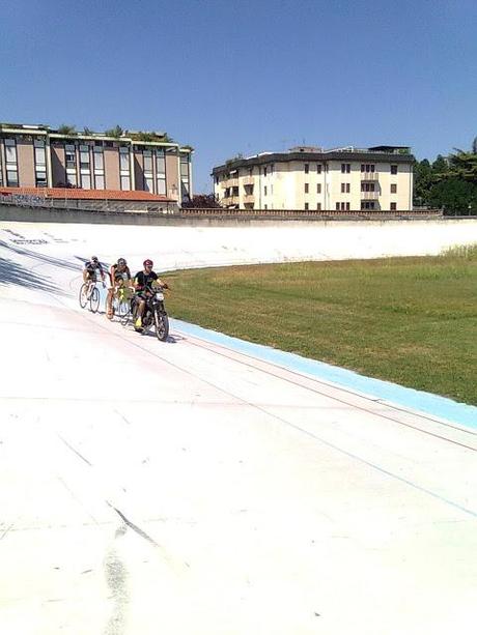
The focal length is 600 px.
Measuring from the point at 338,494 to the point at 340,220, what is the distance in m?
57.3

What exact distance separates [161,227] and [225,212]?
9.82 meters

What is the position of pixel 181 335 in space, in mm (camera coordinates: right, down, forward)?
(-1342, 419, 14195)

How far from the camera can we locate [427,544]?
4.18m

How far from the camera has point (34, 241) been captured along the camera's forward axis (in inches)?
1499

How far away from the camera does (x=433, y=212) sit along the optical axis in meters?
73.2

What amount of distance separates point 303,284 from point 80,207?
28444 millimetres

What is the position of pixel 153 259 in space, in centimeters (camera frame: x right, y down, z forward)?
(-622, -428, 4403)

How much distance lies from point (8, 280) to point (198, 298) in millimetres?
6854

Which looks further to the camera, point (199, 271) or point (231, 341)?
point (199, 271)

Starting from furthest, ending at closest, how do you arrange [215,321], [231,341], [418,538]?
1. [215,321]
2. [231,341]
3. [418,538]

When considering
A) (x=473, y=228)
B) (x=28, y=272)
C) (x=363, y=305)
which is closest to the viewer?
(x=363, y=305)

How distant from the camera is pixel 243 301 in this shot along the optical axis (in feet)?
71.8

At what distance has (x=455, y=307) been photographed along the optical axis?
19.3 metres

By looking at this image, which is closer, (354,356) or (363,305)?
(354,356)

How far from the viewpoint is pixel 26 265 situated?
1109 inches

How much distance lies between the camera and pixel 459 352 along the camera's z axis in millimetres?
11664

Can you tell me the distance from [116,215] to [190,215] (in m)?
7.83

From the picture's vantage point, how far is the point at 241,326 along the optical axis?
1568cm

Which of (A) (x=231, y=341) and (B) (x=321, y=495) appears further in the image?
(A) (x=231, y=341)

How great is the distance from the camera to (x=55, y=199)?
173ft

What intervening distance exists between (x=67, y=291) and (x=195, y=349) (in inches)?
491

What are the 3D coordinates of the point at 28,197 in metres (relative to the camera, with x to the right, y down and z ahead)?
(-16.17, -9.26, 46.03)
